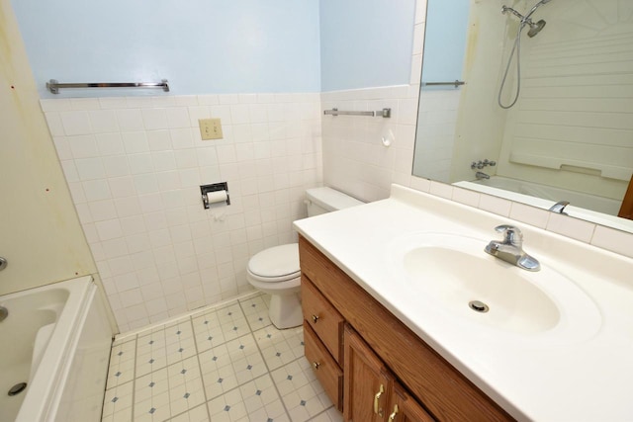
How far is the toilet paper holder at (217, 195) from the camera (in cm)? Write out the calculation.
Opposite edges: (201, 197), (229, 193)
Real span ≈ 16.4 cm
Span in pixels = √((229 - 201)² + (197 - 193)²) = 28 px
Focal length ≈ 290 px
Distance = focal length · real span / span in pixels = 290 · 16.4 / 28 = 169.9 cm
